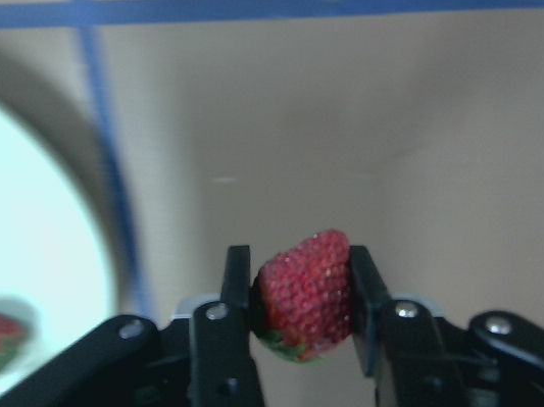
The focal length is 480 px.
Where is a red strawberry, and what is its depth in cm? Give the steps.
Location: (300, 292)
Opposite edges: (301, 243), (301, 361)
Apparent size = 361 - 243 = 118 px
Actual size ≈ 3.6 cm
Depth = focal length · actual size / apparent size = 480 · 3.6 / 118 = 14.6 cm
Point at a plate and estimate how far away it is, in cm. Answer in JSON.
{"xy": [18, 248], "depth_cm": 22.4}
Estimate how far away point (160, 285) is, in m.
0.23
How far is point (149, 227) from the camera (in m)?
0.22
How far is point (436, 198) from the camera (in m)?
0.21
